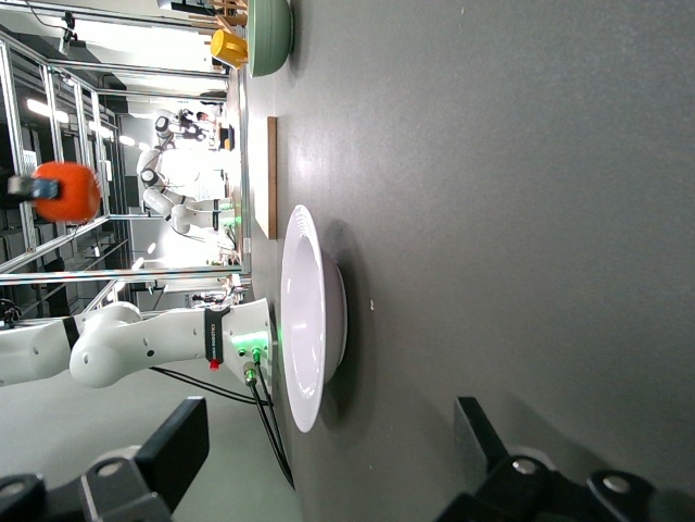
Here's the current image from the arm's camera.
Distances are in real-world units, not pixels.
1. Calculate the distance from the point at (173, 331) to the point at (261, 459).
32.1 centimetres
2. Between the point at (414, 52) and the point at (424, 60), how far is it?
1.5 centimetres
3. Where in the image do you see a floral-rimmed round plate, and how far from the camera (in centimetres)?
I can't answer that: there isn't a floral-rimmed round plate in the photo.
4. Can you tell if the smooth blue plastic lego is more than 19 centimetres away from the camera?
No smooth blue plastic lego in view, so I can't say.
